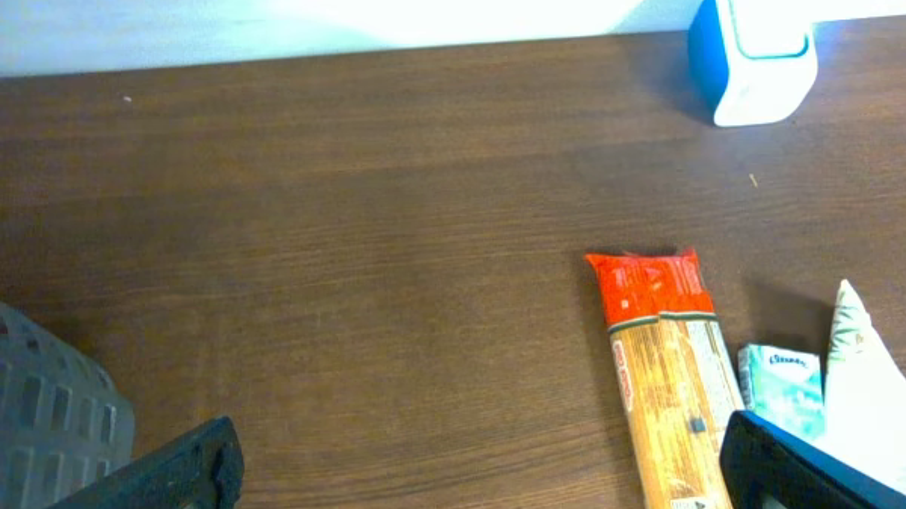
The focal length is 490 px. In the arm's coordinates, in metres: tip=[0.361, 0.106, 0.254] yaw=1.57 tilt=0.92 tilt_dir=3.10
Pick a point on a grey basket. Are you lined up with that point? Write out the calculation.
Grey basket: at (65, 411)
Going straight down, the gripper lands at: (463, 490)
Offset right in the picture ≈ -0.207 m
Offset up in the picture ≈ 0.032 m
Picture right, in the arm's axes = (cos(yaw), sin(yaw)) = (cos(1.57), sin(1.57)) = (0.001, 1.000)
Picture up, in the arm's axes = (-sin(yaw), cos(yaw)) = (-1.000, 0.001)
Move = offset right * picture right + offset up * picture up = -0.207 * (0.001, 1.000) + 0.032 * (-1.000, 0.001) = (-0.032, -0.207) m
Goal = tip + move = (0.361, 0.106) + (-0.032, -0.207) = (0.329, -0.101) m
Distance to move = sqrt((-0.032)^2 + (-0.207)^2) = 0.209 m
Lined up (within 0.02 m)? 0.209 >= 0.02, so no
